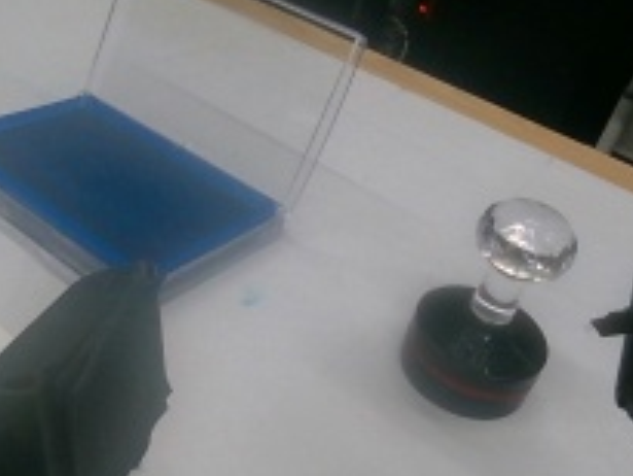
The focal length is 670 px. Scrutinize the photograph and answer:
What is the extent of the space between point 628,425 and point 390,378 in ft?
0.320

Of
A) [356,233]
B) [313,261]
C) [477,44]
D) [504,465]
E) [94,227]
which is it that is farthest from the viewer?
[477,44]

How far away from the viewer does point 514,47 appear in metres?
1.879

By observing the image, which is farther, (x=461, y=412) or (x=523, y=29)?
(x=523, y=29)

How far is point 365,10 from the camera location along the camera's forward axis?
6.461 feet

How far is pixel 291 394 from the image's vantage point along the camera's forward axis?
9.36 inches

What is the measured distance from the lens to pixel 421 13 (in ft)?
6.775

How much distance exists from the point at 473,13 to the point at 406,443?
1.926 metres

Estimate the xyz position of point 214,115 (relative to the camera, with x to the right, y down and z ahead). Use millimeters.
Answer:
(-49, -59, 334)

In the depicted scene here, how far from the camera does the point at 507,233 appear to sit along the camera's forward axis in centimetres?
22.3

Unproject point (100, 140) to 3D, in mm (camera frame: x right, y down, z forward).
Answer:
(-103, -46, 326)

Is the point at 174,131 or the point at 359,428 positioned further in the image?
the point at 174,131

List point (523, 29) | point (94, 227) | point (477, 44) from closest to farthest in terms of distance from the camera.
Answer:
point (94, 227) < point (523, 29) < point (477, 44)

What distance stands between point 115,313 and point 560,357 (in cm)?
24.4

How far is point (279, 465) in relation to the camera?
0.696 ft

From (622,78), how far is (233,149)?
1.568m

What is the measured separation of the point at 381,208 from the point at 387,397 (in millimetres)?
132

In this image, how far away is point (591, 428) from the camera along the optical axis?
0.827 feet

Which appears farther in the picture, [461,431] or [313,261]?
[313,261]

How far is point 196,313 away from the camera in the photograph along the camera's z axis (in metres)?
0.262

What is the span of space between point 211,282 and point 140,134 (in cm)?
10.1

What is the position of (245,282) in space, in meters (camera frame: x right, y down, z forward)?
(-0.030, 0.019, 0.284)

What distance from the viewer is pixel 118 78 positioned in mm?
356
